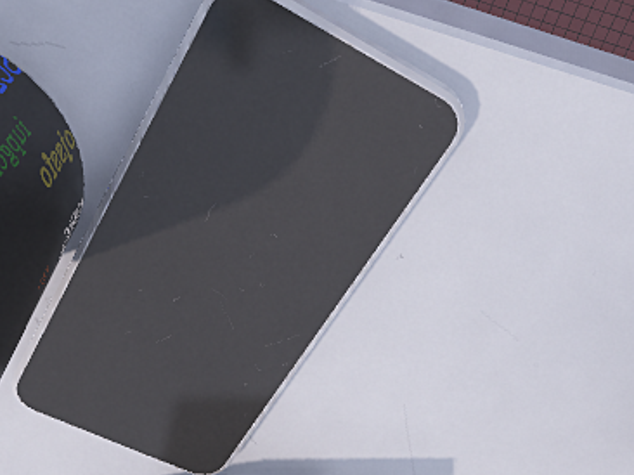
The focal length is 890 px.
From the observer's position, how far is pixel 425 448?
0.29 m

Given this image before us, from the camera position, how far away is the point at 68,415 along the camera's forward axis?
0.28m

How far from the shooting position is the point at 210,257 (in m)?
0.25

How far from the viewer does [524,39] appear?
0.24 m

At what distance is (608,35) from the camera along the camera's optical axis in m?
1.15

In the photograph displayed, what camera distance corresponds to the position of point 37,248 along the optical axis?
0.657 feet

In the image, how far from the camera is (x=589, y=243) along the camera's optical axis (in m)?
0.25

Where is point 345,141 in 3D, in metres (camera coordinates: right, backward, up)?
(0.007, -0.230, 0.025)

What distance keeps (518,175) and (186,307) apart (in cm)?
10.0

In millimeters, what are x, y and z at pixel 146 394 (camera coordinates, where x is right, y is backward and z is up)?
(-52, -271, -48)

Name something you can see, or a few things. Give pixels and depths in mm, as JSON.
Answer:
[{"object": "phone", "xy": [234, 226], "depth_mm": 242}]

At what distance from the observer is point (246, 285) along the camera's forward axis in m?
0.25
